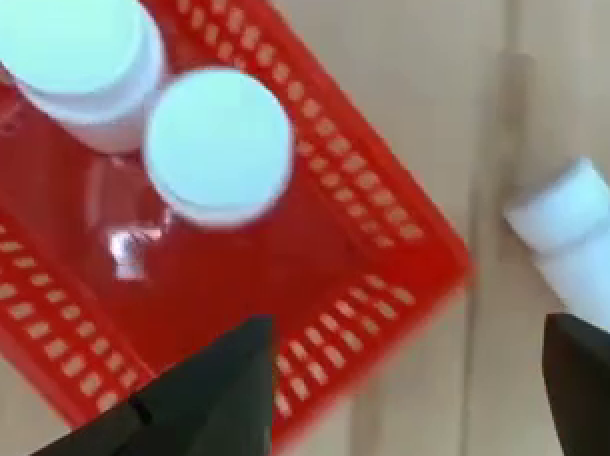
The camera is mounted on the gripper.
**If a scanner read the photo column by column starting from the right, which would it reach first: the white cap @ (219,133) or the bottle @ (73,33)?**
The white cap.

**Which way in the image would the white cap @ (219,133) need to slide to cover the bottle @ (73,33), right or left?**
Left.

